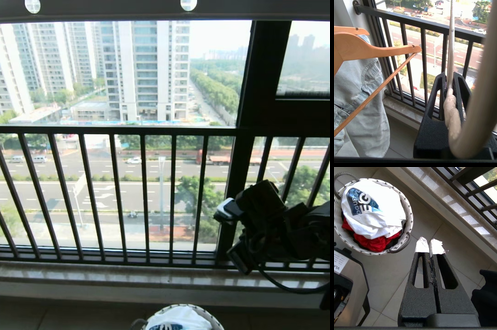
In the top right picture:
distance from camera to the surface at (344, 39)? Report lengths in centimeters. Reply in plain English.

Roughly 26.6 centimeters from the viewpoint.

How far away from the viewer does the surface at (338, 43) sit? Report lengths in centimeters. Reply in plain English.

Around 25.9 centimeters.

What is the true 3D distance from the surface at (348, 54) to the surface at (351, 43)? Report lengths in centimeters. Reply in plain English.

Approximately 2.1 centimeters.

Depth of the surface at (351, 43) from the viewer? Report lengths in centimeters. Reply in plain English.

About 28.2 centimeters from the camera.

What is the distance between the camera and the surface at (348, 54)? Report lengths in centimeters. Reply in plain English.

I'd say 28.5 centimeters.

